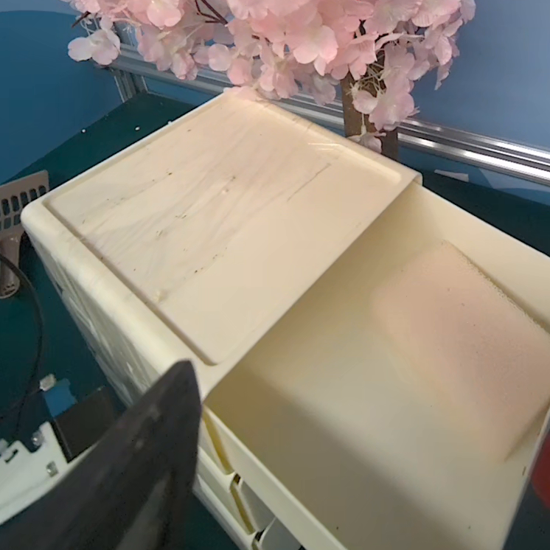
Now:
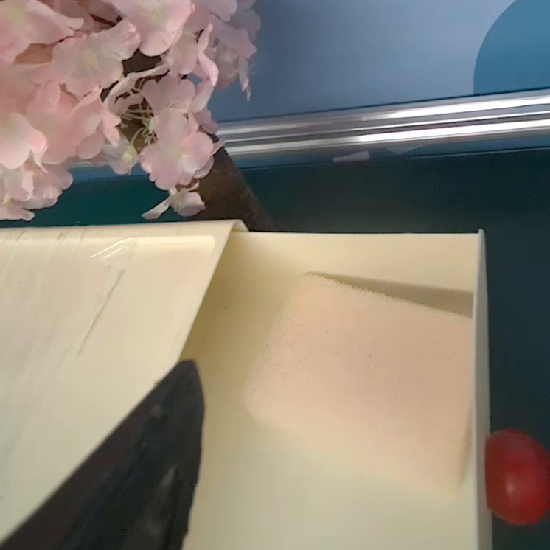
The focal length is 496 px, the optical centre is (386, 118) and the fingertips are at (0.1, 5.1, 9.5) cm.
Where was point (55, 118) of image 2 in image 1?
[342, 41]
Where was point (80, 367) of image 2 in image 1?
[286, 208]
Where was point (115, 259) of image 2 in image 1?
[326, 153]
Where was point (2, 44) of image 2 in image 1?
out of view
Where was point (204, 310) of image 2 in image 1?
[376, 221]
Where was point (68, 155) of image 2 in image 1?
[336, 69]
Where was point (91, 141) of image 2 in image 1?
[342, 68]
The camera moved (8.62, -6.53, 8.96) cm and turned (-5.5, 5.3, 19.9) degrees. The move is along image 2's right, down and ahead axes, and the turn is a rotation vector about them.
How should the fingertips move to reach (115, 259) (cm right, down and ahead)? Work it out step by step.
In image 1: (326, 153)
Lens distortion: small
Without the rotation = (326, 153) rotated by (5.5, -5.3, -19.9) degrees = (288, 133)
Disparity in x = 288 − 115 = 173 px
Pixels from centre = 288 − 386 = -98 px
Depth = (focal length × move right − pixels from centre × move ahead) / disparity = (496 × 8.62 − (-98) × 8.96) / 173 = (4275.52 − (-878.08)) / 173 = 5153.6 / 173 = 29.8 cm
Right of the camera ≈ -16.3 cm
Down from the camera ≈ 7.9 cm
Offset = (right, down, depth) − fingertips = (-16.3, 7.9, 29.8) − (0.1, 5.1, 9.5) = (-16.4, 2.8, 20.3) cm
Between the fingers? no
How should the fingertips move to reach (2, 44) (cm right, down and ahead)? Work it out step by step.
In image 1: out of view, so can't triangulate
Depth by eye ≈ 21.1 cm
Right of the camera ≈ -16.4 cm
Down from the camera ≈ -2.9 cm
Offset = (right, down, depth) − fingertips = (-16.4, -2.9, 21.1) − (0.1, 5.1, 9.5) = (-16.5, -8.0, 11.6) cm
Between the fingers? no
